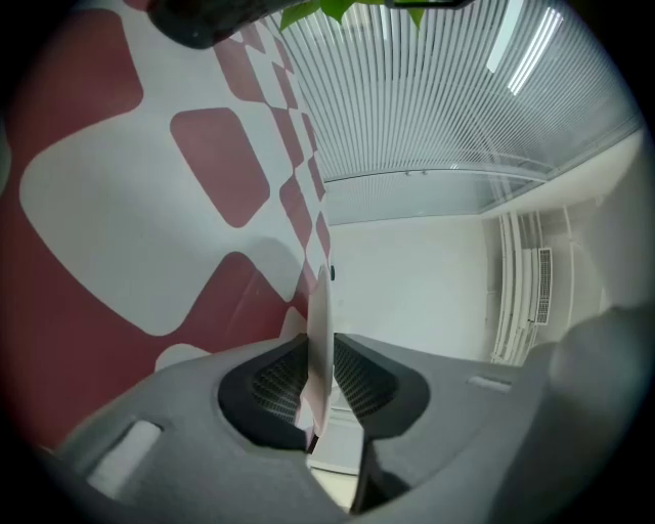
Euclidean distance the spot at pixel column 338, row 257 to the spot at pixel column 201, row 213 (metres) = 2.113
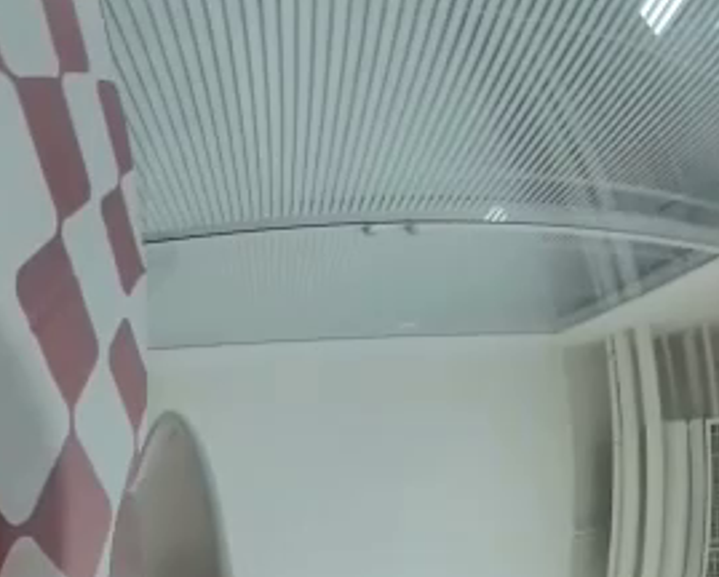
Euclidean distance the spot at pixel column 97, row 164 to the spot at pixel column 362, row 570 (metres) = 2.233
